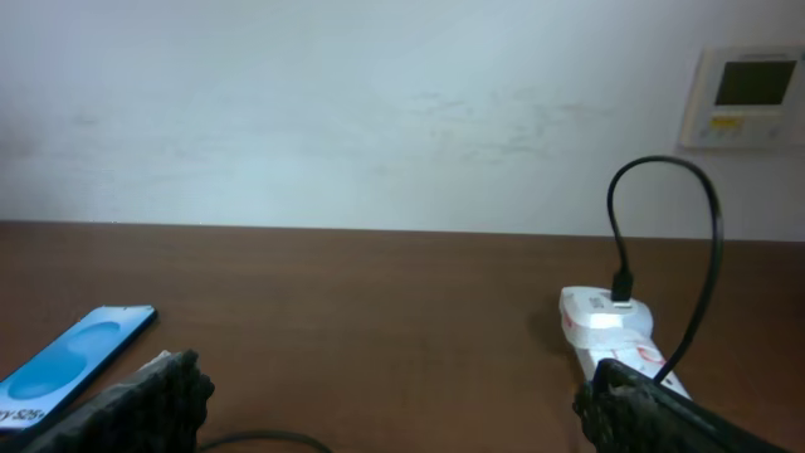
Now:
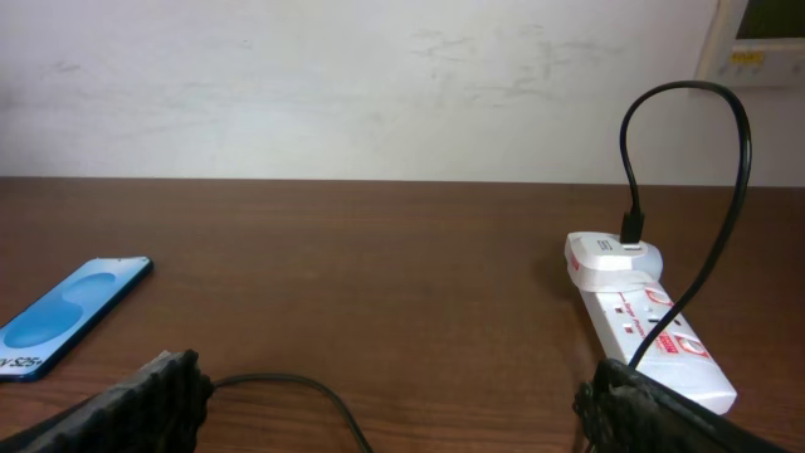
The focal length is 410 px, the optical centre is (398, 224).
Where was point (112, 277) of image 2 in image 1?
[117, 326]
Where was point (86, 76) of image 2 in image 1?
[102, 127]
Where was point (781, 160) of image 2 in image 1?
[765, 216]
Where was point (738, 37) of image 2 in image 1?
[717, 103]
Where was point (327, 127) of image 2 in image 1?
[330, 179]
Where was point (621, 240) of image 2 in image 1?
[612, 298]
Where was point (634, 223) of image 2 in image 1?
[624, 282]
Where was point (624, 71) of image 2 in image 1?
[612, 131]
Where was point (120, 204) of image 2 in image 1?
[126, 250]
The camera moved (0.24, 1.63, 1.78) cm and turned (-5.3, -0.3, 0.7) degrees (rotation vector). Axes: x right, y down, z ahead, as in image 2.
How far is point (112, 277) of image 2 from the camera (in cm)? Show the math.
In image 1: (117, 326)
Lens distortion: small
Corrected for the turn = (117, 326) rotated by (5.3, 0.3, -0.7) degrees = (126, 290)
Shift in x = 126 - 112 = 14 px
Pixels from centre = 126 - 398 = -272 px
Depth = (focal length · move right - pixels from centre · move ahead) / shift = (410 · 0.24 - (-272) · 1.78) / 14 = (98.4 - (-484.16)) / 14 = 582.56 / 14 = 41.6 cm
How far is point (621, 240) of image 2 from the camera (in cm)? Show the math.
In image 1: (612, 298)
Lens distortion: small
Corrected for the turn = (612, 298) rotated by (5.3, 0.3, -0.7) degrees = (613, 257)
Shift in y = 257 - 240 = 17 px
Pixels from centre = 257 - 224 = 33 px
Depth = (focal length · move down - pixels from centre · move ahead) / shift = (410 · 1.63 - 33 · 1.78) / 17 = (668.3 - 58.74) / 17 = 609.56 / 17 = 35.9 cm
